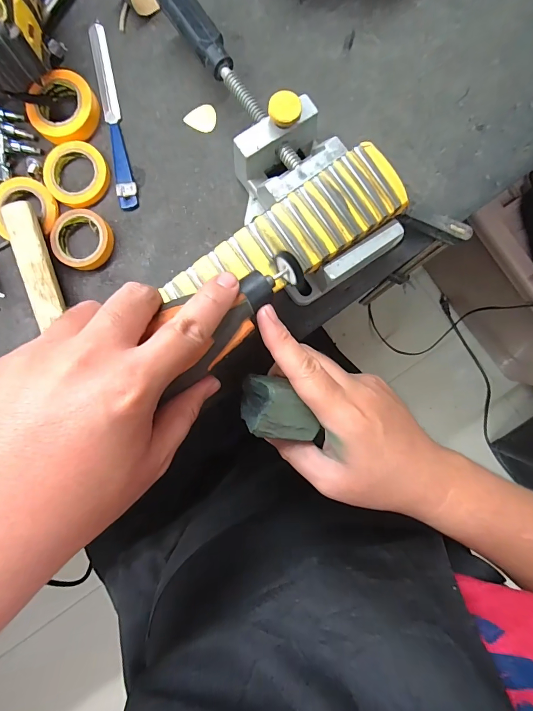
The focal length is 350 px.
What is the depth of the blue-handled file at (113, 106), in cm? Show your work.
Endpoints: (94, 23), (131, 211)
True span ≈ 17.8 cm
Span in the image = √((131 - 94)² + (211 - 23)²) = 192 px
Depth = focal length × true span / span in the image = 350 × 17.8 / 192 = 32.4 cm
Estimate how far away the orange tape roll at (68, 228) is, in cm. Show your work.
Endpoints: (49, 240), (114, 240)
True span ≈ 5.9 cm
Span in the image = 114 - 49 = 65 px
Depth = focal length × true span / span in the image = 350 × 5.9 / 65 = 31.8 cm
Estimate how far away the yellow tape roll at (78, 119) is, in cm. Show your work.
Endpoints: (59, 68), (59, 144)
True span ≈ 6.9 cm
Span in the image = 144 - 68 = 76 px
Depth = focal length × true span / span in the image = 350 × 6.9 / 76 = 31.8 cm
